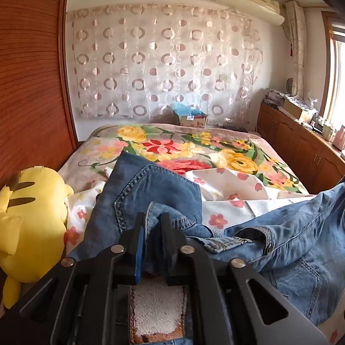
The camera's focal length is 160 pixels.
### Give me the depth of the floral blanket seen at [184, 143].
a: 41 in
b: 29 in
a

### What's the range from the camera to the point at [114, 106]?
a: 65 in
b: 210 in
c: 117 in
a

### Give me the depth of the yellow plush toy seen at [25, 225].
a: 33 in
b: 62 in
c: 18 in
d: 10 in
d

